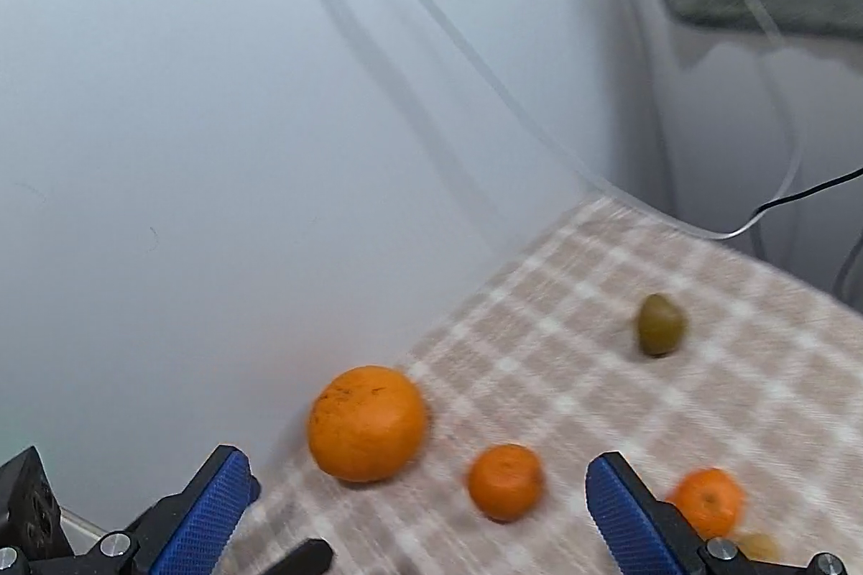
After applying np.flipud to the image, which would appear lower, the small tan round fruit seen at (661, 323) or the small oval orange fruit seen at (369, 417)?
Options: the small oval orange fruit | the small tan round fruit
the small tan round fruit
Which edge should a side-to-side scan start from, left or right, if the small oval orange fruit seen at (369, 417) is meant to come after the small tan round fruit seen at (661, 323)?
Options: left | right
right
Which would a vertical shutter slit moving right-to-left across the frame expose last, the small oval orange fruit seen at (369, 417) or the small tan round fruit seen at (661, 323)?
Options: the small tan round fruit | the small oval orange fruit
the small oval orange fruit
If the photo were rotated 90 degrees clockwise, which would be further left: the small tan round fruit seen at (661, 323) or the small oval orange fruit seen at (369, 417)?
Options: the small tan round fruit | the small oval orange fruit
the small oval orange fruit
